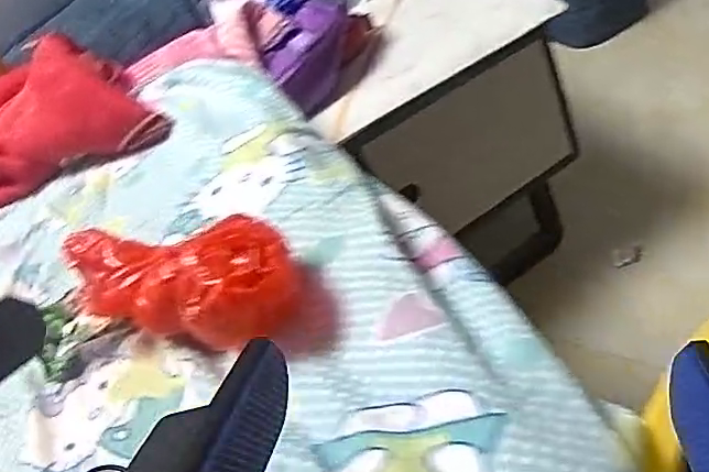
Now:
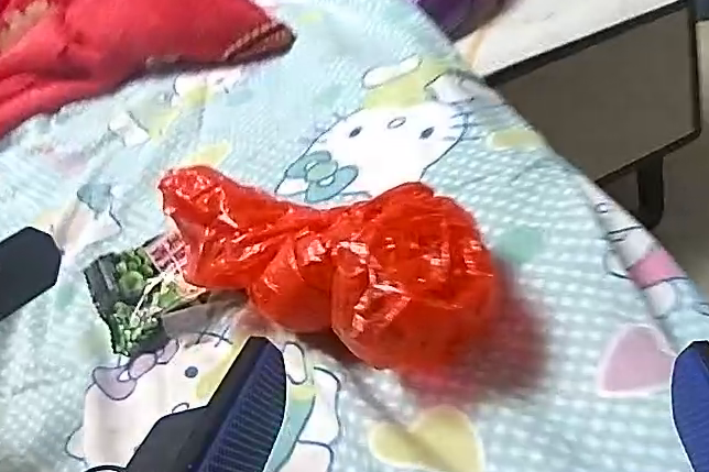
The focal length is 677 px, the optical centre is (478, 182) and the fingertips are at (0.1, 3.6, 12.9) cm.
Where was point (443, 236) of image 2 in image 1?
[252, 244]
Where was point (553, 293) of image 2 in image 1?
[348, 279]
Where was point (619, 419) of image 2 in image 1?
[388, 360]
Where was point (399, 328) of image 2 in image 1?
[218, 312]
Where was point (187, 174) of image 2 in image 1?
[81, 235]
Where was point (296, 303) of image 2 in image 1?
[162, 313]
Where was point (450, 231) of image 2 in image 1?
[258, 241]
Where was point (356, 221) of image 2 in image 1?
[195, 245]
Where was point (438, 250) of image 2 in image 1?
[247, 254]
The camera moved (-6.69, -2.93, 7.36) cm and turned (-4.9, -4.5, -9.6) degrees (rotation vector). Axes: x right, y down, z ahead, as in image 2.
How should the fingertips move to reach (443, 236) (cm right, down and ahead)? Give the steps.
In image 1: (252, 244)
Lens distortion: too large to triangulate
Depth ≈ 22.1 cm
Right of the camera = (x - centre x) × depth / focal length = (443 - 478) × 22.1 / 677 = -1.1 cm
Down from the camera = (y - centre y) × depth / focal length = (236 - 182) × 22.1 / 677 = 1.8 cm
From the fingertips = (right, down, depth) - fingertips = (-1.1, 1.8, 22.1) - (0.1, 3.6, 12.9) = (-1.2, -1.8, 9.2) cm
Between the fingers? no
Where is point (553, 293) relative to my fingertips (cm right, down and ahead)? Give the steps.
In image 1: (348, 279)
Lens distortion: small
Without the rotation = (348, 279) rotated by (4.9, 4.5, 9.6) degrees = (394, 202)
Disparity in x = 394 - 553 = -159 px
Pixels from centre = 394 - 478 = -84 px
Depth = (focal length × move right - pixels from centre × move ahead) / disparity = (677 × (-6.69) - (-84) × 7.36) / (-159) = (-4529.13 - (-618.24)) / (-159) = -3910.89 / (-159) = 24.6 cm
Right of the camera = (x - centre x) × depth / focal length = (553 - 478) × 24.6 / 677 = 2.7 cm
Down from the camera = (y - centre y) × depth / focal length = (293 - 182) × 24.6 / 677 = 4.0 cm
From the fingertips = (right, down, depth) - fingertips = (2.7, 4.0, 24.6) - (0.1, 3.6, 12.9) = (2.6, 0.4, 11.7) cm
Between the fingers? no
